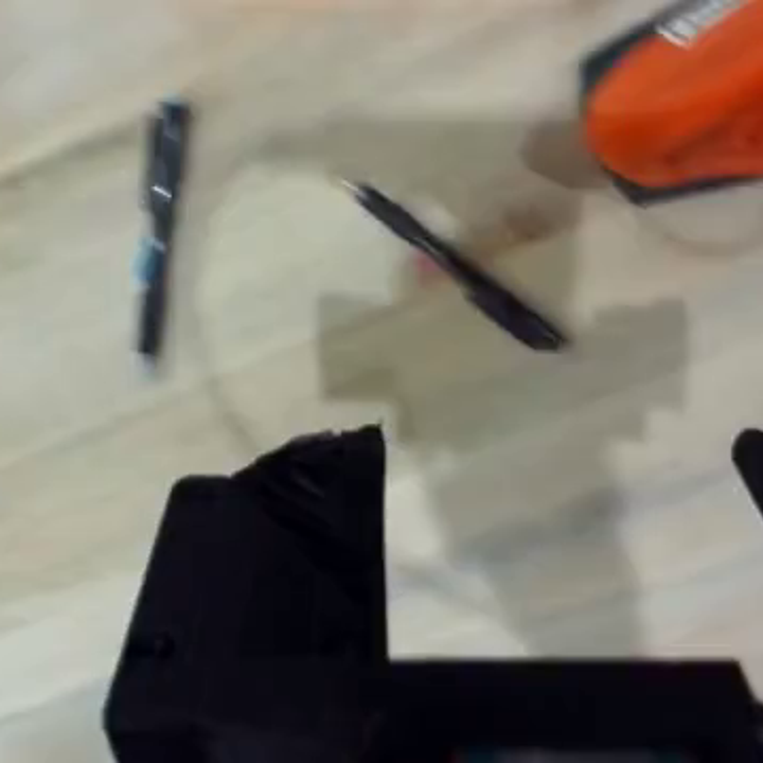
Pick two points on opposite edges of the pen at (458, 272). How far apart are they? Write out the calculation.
Physical span: about 14.1 cm
Edges: (341, 181), (557, 349)
Span in pixels = sqrt((557 - 341)^2 + (349 - 181)^2) = 274 px
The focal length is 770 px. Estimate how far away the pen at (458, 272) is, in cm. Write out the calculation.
Depth = focal length * physical span / span in pixels = 770 * 14.1 / 274 = 39.6 cm
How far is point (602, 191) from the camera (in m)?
0.393
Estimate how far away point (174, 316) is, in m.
0.415
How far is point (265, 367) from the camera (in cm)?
41.9
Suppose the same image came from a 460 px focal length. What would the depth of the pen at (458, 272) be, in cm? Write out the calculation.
Depth = focal length * physical span / span in pixels = 460 * 14.1 / 274 = 23.7 cm
